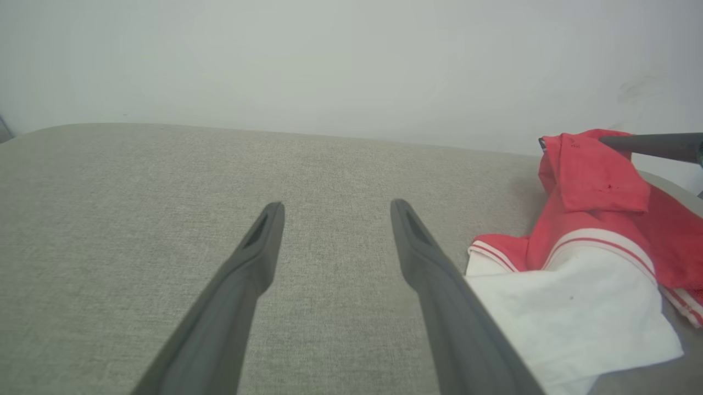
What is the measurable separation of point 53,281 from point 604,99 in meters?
0.921

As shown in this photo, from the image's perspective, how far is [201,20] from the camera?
45.3 cm

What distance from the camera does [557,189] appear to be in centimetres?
23.6

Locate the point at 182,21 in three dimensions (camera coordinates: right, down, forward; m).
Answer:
(-0.290, -0.290, 0.451)

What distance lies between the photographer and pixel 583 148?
0.245m

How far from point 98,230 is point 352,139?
0.309 m

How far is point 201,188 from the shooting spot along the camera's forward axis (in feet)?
0.848

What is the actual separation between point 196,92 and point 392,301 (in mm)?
542

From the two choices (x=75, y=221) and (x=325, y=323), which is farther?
(x=75, y=221)

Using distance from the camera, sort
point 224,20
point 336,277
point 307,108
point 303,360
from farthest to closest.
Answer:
point 307,108, point 224,20, point 336,277, point 303,360

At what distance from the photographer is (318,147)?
1.218 feet

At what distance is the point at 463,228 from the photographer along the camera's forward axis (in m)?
0.254

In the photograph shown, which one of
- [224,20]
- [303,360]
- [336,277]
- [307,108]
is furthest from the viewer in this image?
[307,108]

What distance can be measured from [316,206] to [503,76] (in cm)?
51.2

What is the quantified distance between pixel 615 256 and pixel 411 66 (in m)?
0.454

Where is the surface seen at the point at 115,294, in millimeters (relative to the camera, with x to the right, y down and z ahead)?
(-150, 68, 166)

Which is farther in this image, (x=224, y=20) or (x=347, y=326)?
(x=224, y=20)

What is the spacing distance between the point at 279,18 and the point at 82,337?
1.628ft

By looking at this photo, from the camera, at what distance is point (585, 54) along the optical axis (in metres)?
0.524

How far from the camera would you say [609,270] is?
16.5cm

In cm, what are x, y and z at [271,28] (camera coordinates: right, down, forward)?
(-13.8, -28.4, 46.7)

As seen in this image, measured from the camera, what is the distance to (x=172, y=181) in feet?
0.861
